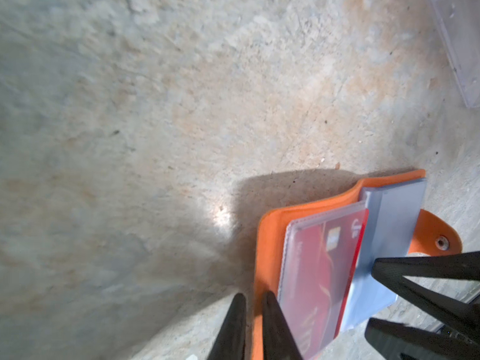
Suppose you stand behind the camera facing the same way. Which shoulder, left or right, is the bare orange cover at pixel 431,227 farther from?
=> Left.
If an object sitting exactly at the photo's centre swapped places with the red credit card at pixel 323,243, which way would that object move, left or right?
=> Right.
